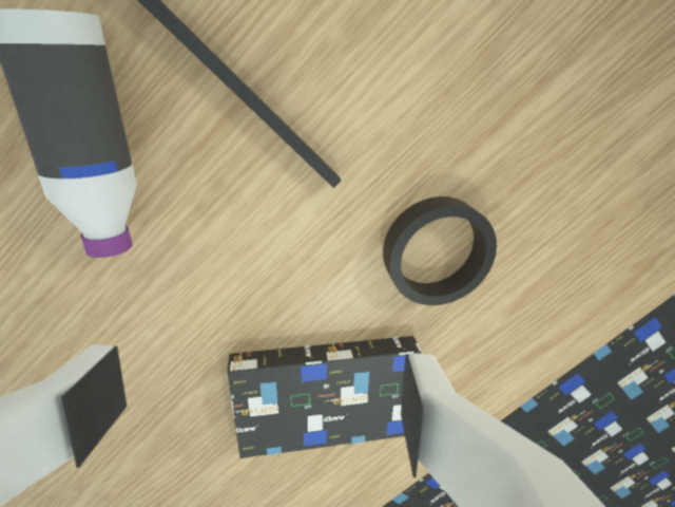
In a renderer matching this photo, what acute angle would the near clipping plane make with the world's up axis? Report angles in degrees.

62 degrees

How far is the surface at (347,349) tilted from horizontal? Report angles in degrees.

90 degrees

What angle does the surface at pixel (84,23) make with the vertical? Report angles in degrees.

25 degrees

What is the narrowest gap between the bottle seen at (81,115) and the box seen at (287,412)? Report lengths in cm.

13.7 centimetres

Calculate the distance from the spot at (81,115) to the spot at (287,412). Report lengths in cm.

30.0 centimetres

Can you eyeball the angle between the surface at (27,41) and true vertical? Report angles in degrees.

89 degrees

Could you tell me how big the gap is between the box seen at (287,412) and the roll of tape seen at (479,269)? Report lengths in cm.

5.1 centimetres

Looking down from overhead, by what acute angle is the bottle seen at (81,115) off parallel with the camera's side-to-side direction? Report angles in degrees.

90 degrees

